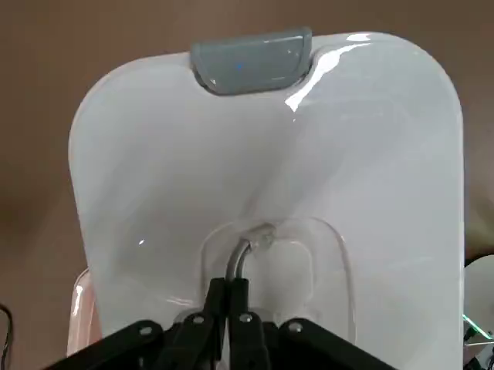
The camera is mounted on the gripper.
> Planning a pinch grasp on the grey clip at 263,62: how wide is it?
1.1 inches.
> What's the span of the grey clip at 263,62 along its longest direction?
2.3 inches.
